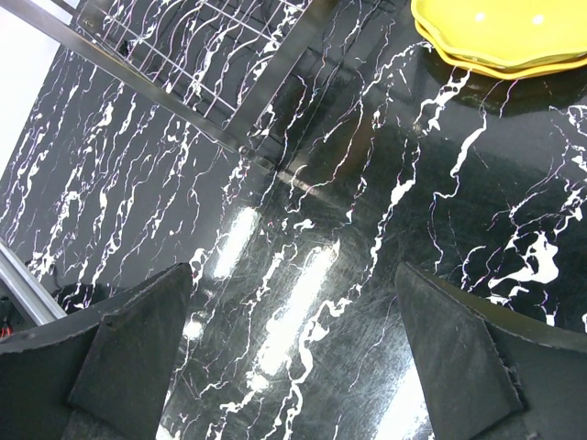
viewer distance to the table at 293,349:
14.1 inches
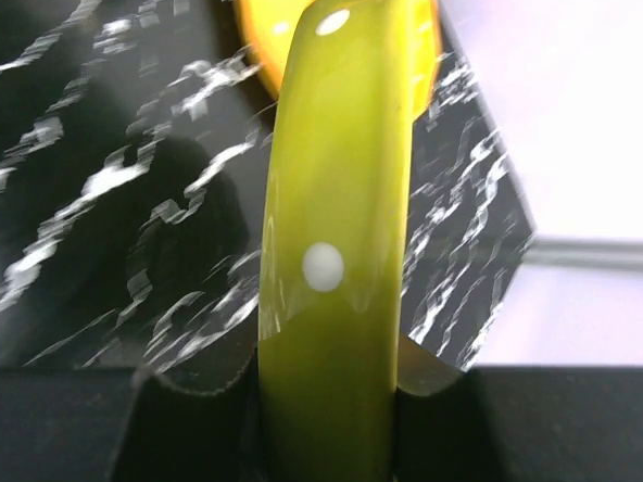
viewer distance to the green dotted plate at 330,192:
2.5 inches
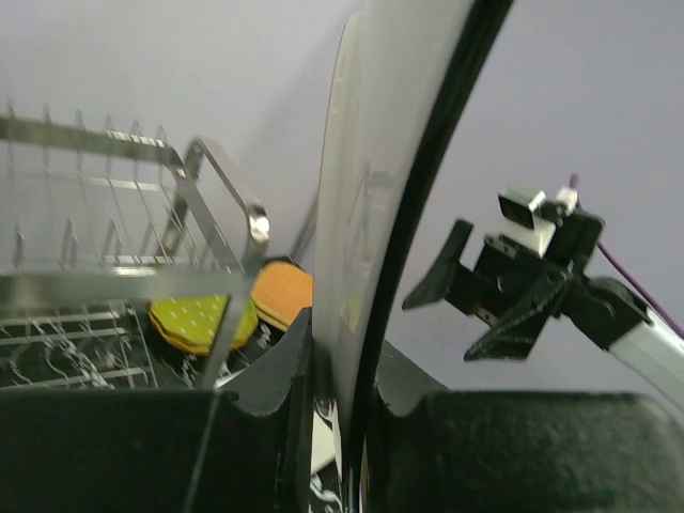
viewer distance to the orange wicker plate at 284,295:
37.0 inches
